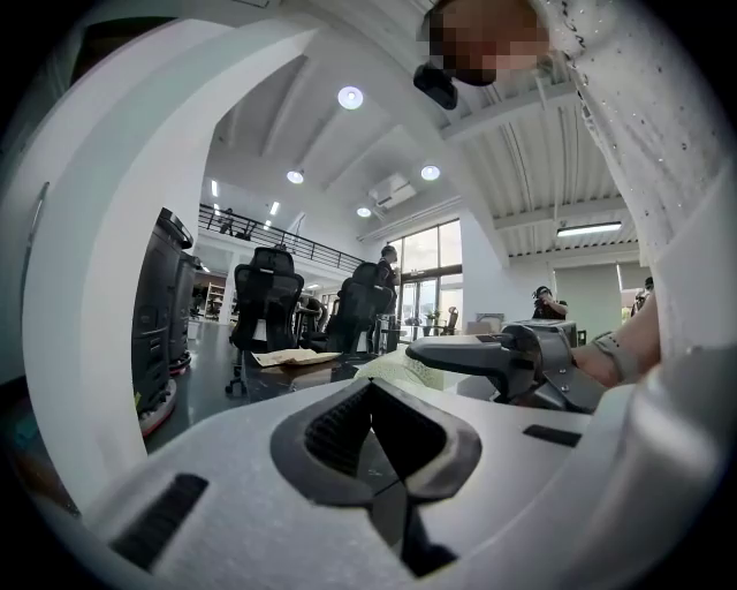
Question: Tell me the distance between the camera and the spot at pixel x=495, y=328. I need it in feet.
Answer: 10.0 feet

